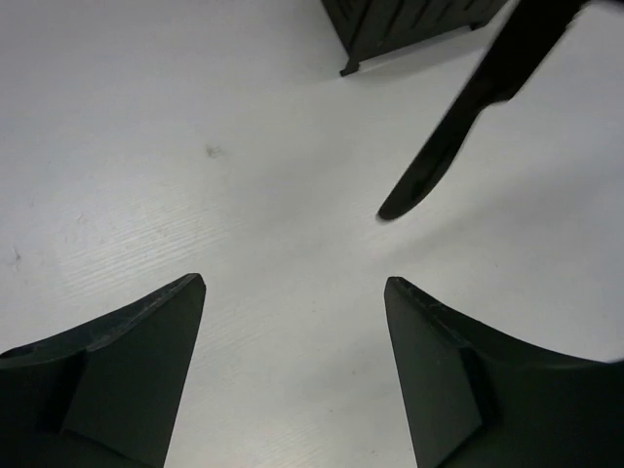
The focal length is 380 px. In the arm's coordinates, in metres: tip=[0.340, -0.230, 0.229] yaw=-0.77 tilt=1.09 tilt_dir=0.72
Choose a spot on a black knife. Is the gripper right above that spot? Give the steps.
Black knife: at (458, 128)
Spot straight below the gripper: (265, 302)
Offset right in the picture ≈ 0.069 m
Offset up in the picture ≈ 0.068 m
Picture right, in the arm's axes = (cos(yaw), sin(yaw)) = (cos(-0.77), sin(-0.77)) = (0.718, -0.696)
Picture up, in the arm's axes = (-sin(yaw), cos(yaw)) = (0.696, 0.718)
Move = offset right · picture right + offset up · picture up = 0.069 · (0.718, -0.696) + 0.068 · (0.696, 0.718) = (0.097, 0.001) m
Goal = tip + move = (0.340, -0.230) + (0.097, 0.001) = (0.437, -0.229) m
Distance to move = √(0.097² + 0.001²) = 0.097 m
Lined up (within 0.02 m)? 0.097 ≥ 0.02, so no
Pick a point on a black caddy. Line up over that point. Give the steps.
Black caddy: at (409, 23)
Spot straight below the gripper: (265, 302)
Offset right in the picture ≈ 0.121 m
Offset up in the picture ≈ 0.256 m
Picture right, in the arm's axes = (cos(yaw), sin(yaw)) = (cos(-0.77), sin(-0.77)) = (0.718, -0.696)
Picture up, in the arm's axes = (-sin(yaw), cos(yaw)) = (0.696, 0.718)
Move = offset right · picture right + offset up · picture up = 0.121 · (0.718, -0.696) + 0.256 · (0.696, 0.718) = (0.265, 0.100) m
Goal = tip + move = (0.340, -0.230) + (0.265, 0.100) = (0.605, -0.130) m
Distance to move = √(0.265² + 0.100²) = 0.283 m
Lined up to begin with (within 0.02 m)? 0.283 ≥ 0.02, so no
